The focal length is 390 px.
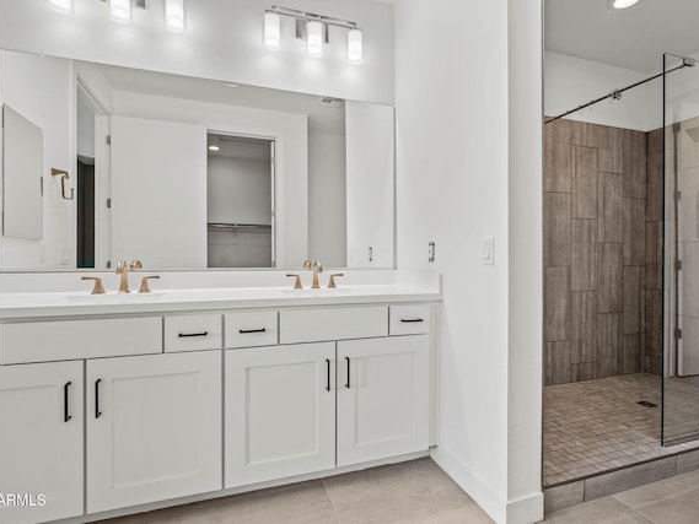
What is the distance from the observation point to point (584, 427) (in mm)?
2208

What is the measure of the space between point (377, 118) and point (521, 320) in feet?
5.15

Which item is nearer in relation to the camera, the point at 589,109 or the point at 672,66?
the point at 672,66

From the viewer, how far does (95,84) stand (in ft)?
6.47

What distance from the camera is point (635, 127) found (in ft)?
10.3

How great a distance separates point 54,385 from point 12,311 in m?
0.30

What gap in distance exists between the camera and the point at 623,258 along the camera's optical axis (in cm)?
311

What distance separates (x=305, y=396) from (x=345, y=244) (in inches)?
39.5

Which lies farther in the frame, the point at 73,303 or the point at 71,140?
the point at 71,140

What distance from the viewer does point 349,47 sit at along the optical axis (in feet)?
7.74

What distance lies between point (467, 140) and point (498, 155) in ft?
0.78

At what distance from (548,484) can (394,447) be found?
0.66 metres

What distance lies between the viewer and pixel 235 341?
64.1 inches

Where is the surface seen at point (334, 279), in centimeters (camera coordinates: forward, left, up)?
(239, 9, -11)

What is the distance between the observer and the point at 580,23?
2.56 metres

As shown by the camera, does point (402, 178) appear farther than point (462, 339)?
Yes

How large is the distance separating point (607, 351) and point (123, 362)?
3.33 metres

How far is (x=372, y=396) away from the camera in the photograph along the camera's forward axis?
184cm

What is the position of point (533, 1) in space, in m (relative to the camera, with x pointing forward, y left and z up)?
(1.53, -0.72, 1.02)

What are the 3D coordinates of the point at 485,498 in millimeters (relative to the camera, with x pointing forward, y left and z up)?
(1612, -563, -979)

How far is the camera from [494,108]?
62.1 inches

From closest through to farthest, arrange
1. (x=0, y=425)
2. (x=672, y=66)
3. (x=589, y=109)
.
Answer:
(x=0, y=425)
(x=672, y=66)
(x=589, y=109)

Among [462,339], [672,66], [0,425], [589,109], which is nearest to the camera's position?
[0,425]
